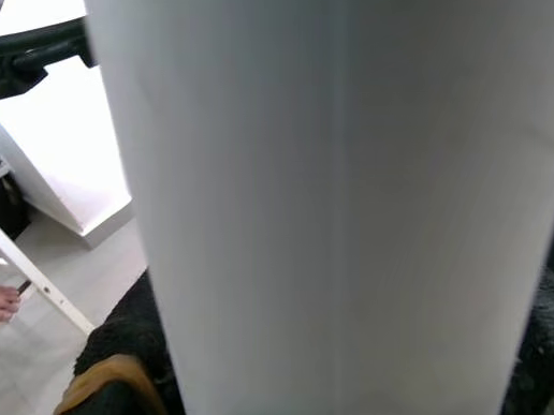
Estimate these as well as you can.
Question: Taking depth into account, what's the distance between the surface at (66, 312) and the surface at (324, 359)?
A. 5.5 inches
B. 39.6 inches
C. 20.5 inches
D. 10.6 inches
Answer: B

Question: Estimate the camera's range to the surface at (259, 216).
A. 7.3 inches
B. 3.7 inches
C. 1.9 inches
Answer: C

Question: quick q: the surface at (75, 402) under 5 inches from the cam?
A. Yes
B. No
Answer: A

Question: Say the depth of the surface at (183, 18).
A. 1.6 inches
B. 3.3 inches
C. 0.8 inches
D. 6.8 inches
Answer: A

